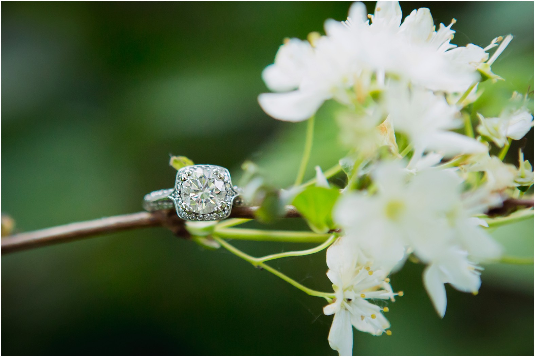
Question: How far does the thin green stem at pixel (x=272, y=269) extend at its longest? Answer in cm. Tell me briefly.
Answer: Looks like 2.3cm.

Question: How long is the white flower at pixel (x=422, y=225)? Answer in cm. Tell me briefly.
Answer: Looks like 2.1cm.

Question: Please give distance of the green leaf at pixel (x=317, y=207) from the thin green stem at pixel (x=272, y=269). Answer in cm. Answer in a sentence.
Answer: I get 1.7cm.

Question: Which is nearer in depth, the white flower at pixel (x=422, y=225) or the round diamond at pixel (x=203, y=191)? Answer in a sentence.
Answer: The white flower is closer to the camera.

